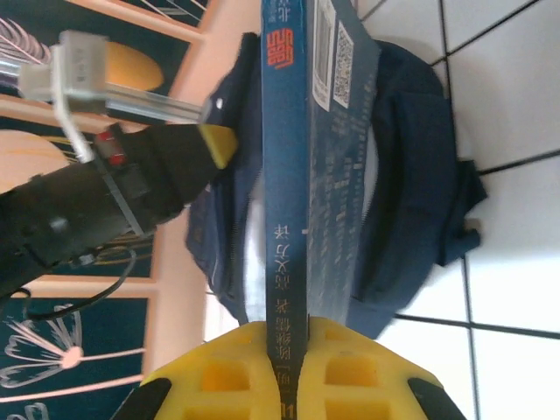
[request] Depth of pixel [75, 336] from the viewer?
1. 139.7 centimetres
2. 67.4 centimetres
[reply] 2.
[request] Which of pixel [367, 297] and the blue book near [284, 174] is at the front, depth-wise?
1. pixel [367, 297]
2. the blue book near [284, 174]
[reply] 2.
[request] Let me know the depth of pixel [195, 374].
1. 9.2 centimetres
2. 6.4 centimetres
[reply] 2.
[request] I'm checking: pixel [418, 190] further than 56 centimetres from the camera?
1. Yes
2. No
[reply] 2.
